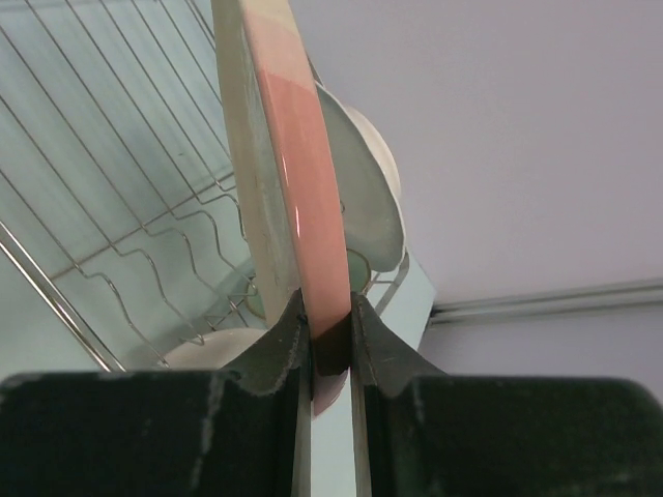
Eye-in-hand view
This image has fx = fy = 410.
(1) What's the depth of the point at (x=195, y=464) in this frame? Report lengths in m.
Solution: approx. 0.033 m
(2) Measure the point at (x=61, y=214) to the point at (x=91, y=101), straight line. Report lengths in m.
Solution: approx. 0.107 m
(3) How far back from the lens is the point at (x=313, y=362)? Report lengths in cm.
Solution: approx. 11.3 cm
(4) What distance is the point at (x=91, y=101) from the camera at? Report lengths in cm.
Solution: approx. 34.7 cm
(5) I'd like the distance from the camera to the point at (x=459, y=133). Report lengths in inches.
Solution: approx. 20.0 in
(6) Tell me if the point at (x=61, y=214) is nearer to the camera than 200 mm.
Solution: no
